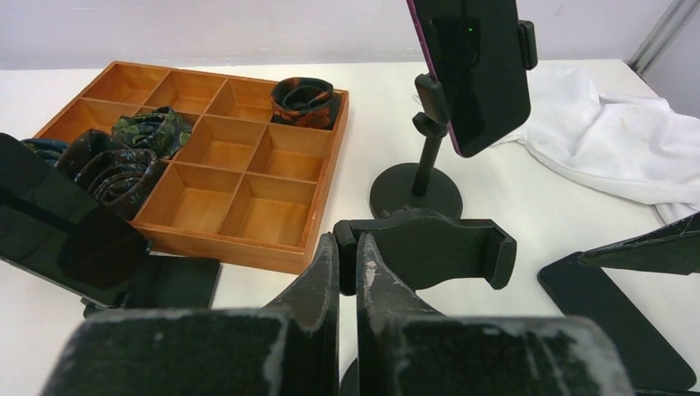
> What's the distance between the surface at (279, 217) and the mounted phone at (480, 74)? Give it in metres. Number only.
0.262
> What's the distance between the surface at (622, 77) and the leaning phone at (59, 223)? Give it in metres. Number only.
0.830
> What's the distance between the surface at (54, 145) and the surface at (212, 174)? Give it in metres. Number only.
0.175
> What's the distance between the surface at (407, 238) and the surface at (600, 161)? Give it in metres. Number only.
0.439
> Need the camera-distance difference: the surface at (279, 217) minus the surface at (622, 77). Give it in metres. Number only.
-0.224
